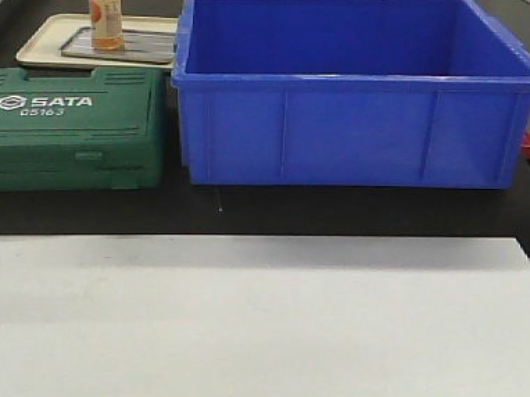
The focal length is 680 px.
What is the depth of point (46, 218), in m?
0.922
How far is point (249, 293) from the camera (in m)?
0.822
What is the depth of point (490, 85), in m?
0.861
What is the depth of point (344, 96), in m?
0.871
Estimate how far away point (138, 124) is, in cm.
96.3
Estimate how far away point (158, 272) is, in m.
0.852
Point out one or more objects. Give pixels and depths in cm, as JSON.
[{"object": "grey metal tray", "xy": [139, 45], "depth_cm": 138.7}, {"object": "orange juice bottle", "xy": [104, 0], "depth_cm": 131.7}, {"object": "beige plastic tray", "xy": [46, 47], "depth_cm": 138.0}, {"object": "large blue plastic bin", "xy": [292, 90], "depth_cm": 86.3}]
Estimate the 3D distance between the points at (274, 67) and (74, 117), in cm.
38.7
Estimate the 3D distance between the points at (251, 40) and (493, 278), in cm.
54.8
